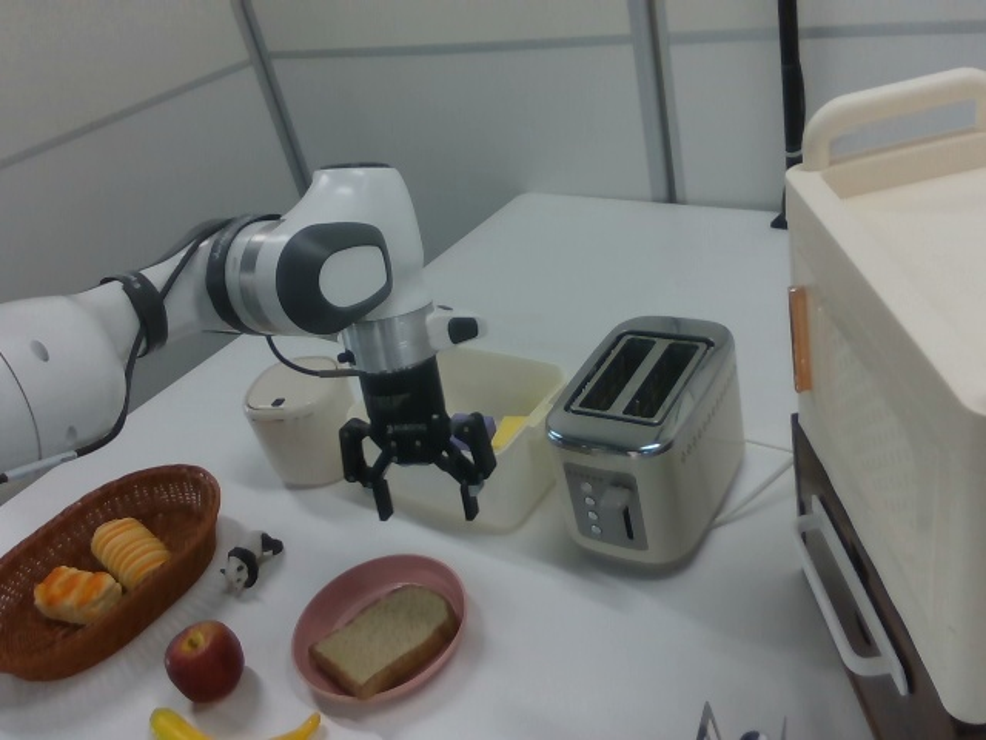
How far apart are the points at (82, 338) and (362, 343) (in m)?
0.279
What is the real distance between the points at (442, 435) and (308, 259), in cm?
23.0
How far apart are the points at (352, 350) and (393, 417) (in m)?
0.071
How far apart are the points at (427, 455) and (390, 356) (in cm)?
11.0
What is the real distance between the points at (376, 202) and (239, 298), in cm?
13.8
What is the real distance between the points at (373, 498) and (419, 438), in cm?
9.7
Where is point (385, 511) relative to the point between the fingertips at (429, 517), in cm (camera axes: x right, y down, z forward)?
-4.3, -0.5, 0.7
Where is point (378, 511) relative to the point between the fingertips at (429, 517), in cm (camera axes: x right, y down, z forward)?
-5.0, -0.6, 0.2
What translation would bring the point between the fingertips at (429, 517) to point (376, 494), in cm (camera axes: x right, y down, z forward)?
-5.1, -2.3, -0.5
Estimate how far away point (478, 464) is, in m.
0.871
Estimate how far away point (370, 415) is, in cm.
86.5
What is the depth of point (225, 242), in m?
0.768
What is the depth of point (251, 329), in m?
0.785
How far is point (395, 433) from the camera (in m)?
0.886
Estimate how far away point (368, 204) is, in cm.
77.9
